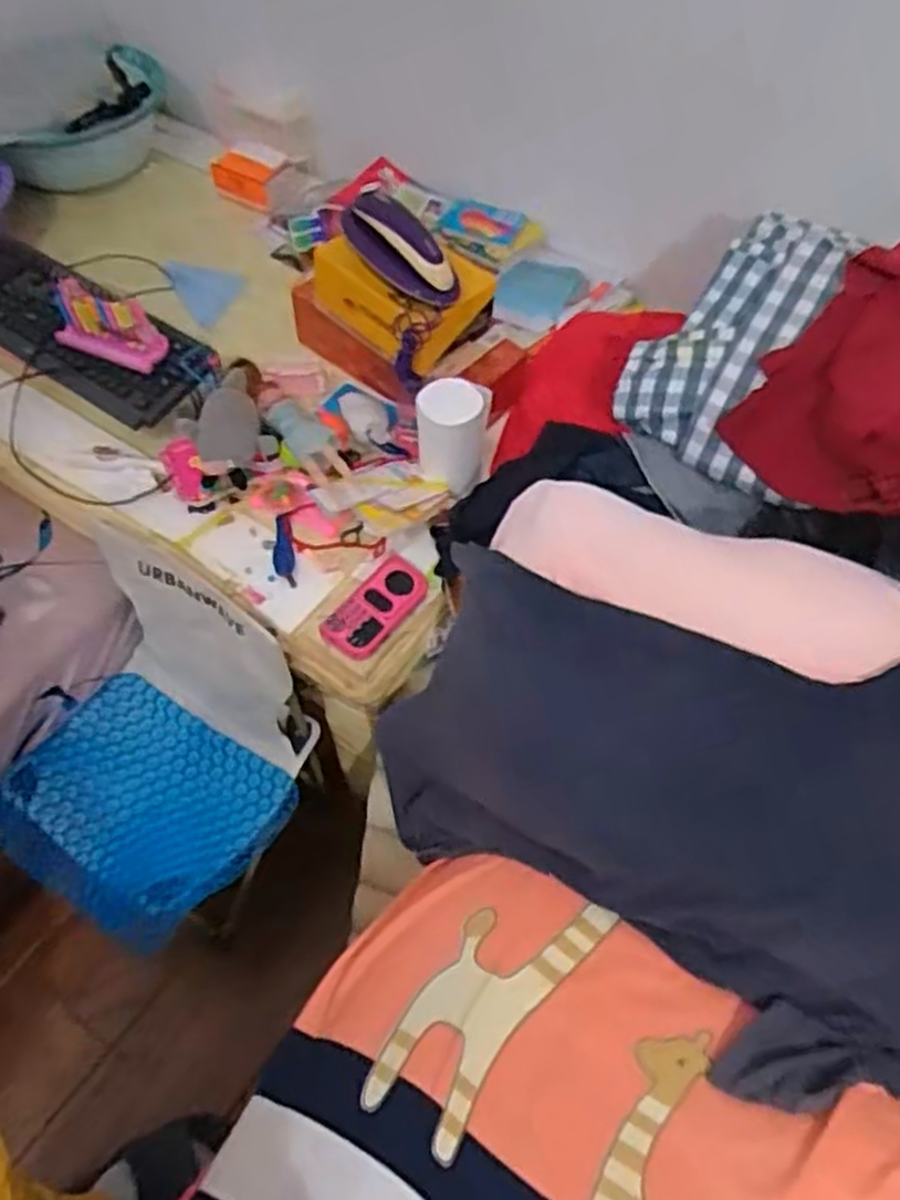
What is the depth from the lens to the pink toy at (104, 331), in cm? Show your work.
Edge pixels: (56, 303), (168, 344)
True size across the line of sight ~ 16.8 cm
Size in the image = sqrt((168 - 56)**2 + (344 - 303)**2) = 119 px
Focal length ~ 840 px
Depth = focal length * true size / size in the image = 840 * 16.8 / 119 = 118.6 cm
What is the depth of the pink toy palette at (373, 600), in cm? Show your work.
Edge pixels: (416, 567), (336, 650)
True size across the line of sight ~ 13.6 cm
Size in the image = sqrt((416 - 336)**2 + (650 - 567)**2) = 115 px
Depth = focal length * true size / size in the image = 840 * 13.6 / 115 = 99.3 cm
